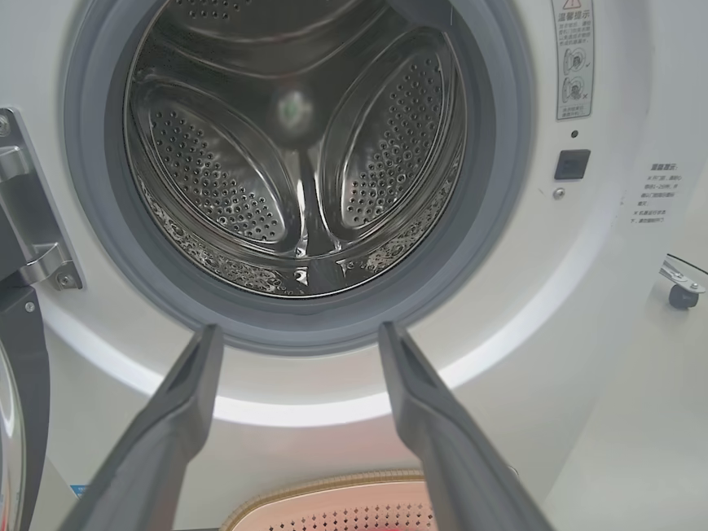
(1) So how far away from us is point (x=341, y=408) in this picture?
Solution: Roughly 33 cm
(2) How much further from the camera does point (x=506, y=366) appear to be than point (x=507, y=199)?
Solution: Roughly 6 cm
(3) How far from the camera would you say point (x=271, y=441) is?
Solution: Roughly 33 cm
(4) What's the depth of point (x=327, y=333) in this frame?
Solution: Roughly 31 cm
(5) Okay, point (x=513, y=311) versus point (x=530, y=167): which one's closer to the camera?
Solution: Point (x=530, y=167)
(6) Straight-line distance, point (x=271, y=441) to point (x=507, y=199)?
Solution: Roughly 27 cm
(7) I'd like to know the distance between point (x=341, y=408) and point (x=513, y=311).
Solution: Roughly 15 cm
